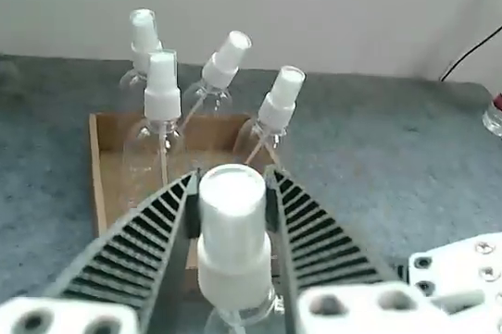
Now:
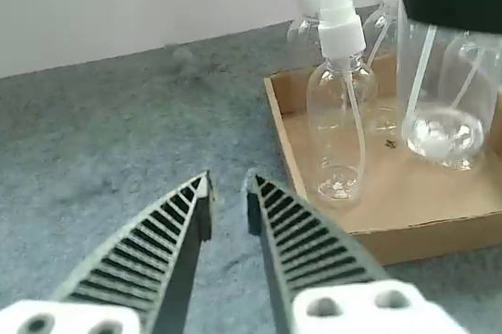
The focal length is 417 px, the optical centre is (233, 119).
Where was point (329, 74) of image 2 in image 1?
[147, 130]
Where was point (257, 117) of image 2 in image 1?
[75, 149]
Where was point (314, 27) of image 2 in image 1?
[143, 85]
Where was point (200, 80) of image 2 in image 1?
[21, 98]
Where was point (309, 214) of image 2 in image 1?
on the gripper
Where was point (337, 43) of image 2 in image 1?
[158, 108]
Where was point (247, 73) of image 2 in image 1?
[74, 102]
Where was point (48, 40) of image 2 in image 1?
out of view
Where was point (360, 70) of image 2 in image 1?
[173, 132]
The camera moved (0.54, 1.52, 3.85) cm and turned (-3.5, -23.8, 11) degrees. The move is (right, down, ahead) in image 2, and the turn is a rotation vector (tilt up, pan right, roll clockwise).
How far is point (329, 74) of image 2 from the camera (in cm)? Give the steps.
Match in image 1: (147, 130)
Lens distortion: small
With the camera's turn undone = (147, 130) rotated by (3.5, 23.8, -11) degrees = (323, 104)
Disparity in y = 104 − 74 = 30 px
Pixels from centre = 104 − 119 = -15 px
Depth = (focal length × move down − pixels from centre × move ahead) / disparity = (417 × 1.52 − (-15) × 3.85) / 30 = (633.84 − (-57.75)) / 30 = 691.59 / 30 = 23.1 cm
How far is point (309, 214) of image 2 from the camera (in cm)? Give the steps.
Match in image 1: it moves with the camera, so can't triangulate
Depth ≈ 10.4 cm
